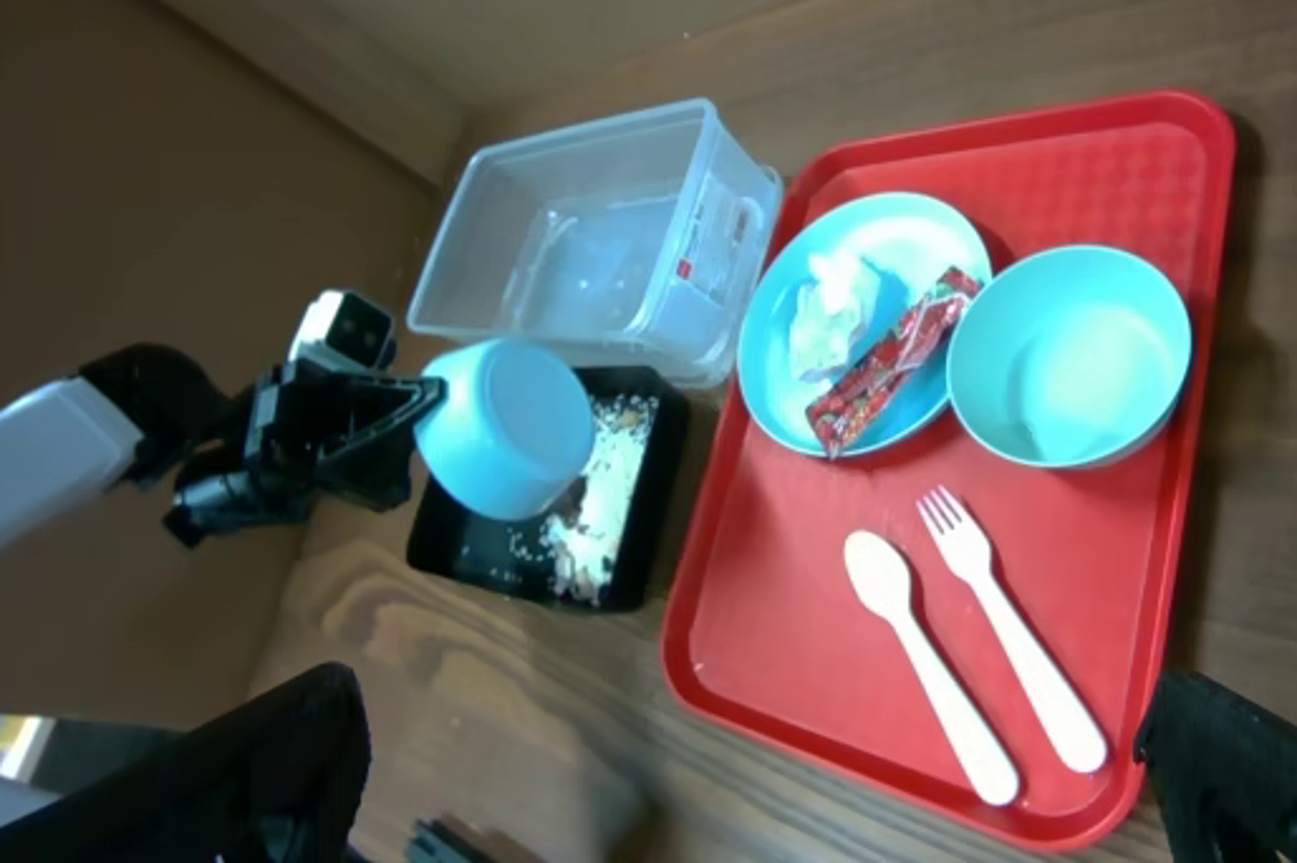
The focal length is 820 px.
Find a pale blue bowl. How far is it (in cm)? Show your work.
Location: (1071, 346)
Opposite edges: (1068, 248), (1068, 465)
Apparent span = 465 − 248 = 217 px
Real span ≈ 11.4 cm
Depth = focal length × real span ÷ apparent span = 820 × 11.4 ÷ 217 = 43.1 cm
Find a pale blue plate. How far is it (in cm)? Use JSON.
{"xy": [907, 230], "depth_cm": 54.5}
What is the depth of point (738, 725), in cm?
48.5
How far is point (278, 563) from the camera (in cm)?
89.6
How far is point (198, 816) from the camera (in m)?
0.067
